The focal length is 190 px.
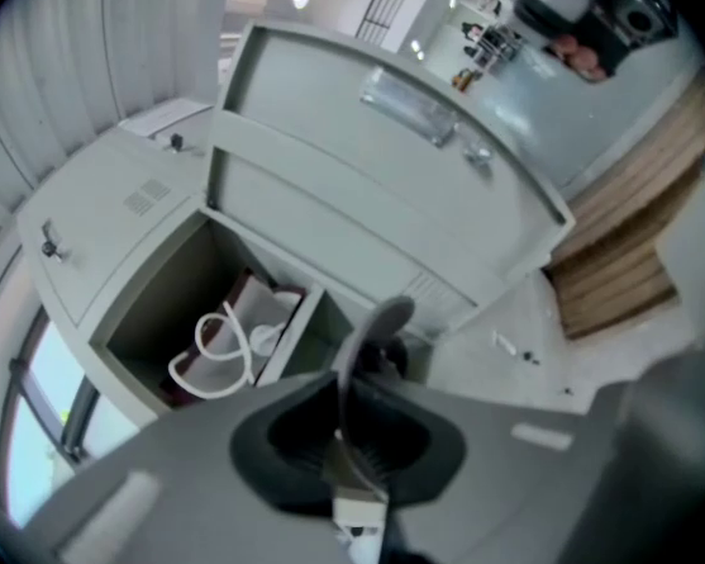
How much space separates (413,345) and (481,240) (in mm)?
212

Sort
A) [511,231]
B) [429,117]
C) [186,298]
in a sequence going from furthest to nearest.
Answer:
[186,298] → [511,231] → [429,117]

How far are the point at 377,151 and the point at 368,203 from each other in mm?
53

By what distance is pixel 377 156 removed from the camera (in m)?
0.169

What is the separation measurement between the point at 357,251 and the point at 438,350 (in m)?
0.197

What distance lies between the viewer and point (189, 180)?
228 millimetres

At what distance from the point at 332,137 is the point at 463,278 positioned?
8.45 inches

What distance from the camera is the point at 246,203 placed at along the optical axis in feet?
0.730

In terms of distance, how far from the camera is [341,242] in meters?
0.232

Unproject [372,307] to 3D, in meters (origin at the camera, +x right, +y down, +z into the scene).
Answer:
(0.028, 0.035, 0.265)

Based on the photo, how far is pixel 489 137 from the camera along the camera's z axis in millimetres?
130

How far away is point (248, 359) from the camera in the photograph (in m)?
0.198

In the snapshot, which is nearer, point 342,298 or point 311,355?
point 342,298

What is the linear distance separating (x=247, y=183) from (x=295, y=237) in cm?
9.5

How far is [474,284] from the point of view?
21.5cm

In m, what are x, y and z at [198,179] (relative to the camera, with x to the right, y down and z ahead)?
(-0.254, -0.171, 0.235)

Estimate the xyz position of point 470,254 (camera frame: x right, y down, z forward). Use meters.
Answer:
(0.130, -0.030, 0.193)

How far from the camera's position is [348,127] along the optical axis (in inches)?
6.15

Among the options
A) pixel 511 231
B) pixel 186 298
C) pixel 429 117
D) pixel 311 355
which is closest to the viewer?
pixel 429 117

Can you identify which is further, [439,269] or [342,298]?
[342,298]

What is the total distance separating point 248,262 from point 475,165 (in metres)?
0.380

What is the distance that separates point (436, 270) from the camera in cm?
21.7

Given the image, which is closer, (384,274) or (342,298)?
(384,274)
